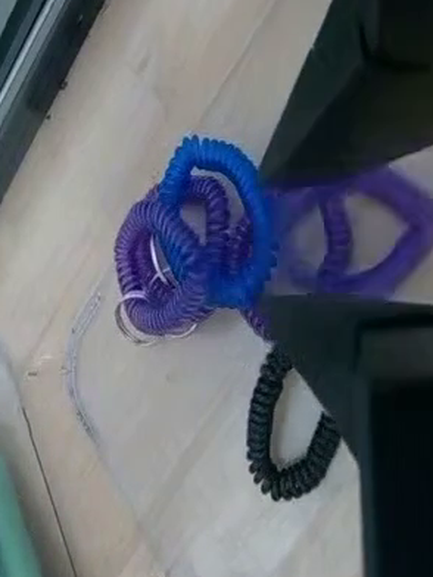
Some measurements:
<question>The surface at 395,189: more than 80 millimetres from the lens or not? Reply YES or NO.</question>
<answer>YES</answer>
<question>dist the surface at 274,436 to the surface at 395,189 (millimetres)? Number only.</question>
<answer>103</answer>
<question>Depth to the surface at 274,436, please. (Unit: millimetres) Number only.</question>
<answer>195</answer>
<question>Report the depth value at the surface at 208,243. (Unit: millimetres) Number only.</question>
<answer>182</answer>
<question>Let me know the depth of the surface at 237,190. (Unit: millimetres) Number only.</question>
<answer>182</answer>
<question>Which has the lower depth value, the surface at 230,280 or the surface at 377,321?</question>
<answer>surface at 377,321</answer>
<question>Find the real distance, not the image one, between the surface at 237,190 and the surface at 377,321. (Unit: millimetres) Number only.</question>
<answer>119</answer>
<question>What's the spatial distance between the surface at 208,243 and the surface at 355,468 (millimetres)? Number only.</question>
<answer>97</answer>
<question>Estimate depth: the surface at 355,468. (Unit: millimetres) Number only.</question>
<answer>180</answer>
